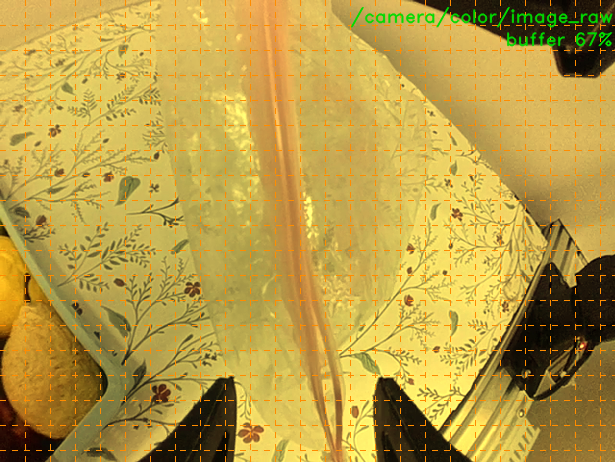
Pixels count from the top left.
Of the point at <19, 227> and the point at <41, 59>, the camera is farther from the point at <41, 59>.
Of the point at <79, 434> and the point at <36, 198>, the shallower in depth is the point at <79, 434>.
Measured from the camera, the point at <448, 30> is 43.9 cm away.
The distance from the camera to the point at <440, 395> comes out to 26.5 cm.
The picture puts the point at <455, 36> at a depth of 43.7 cm.
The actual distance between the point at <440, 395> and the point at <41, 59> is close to 62.8 cm.
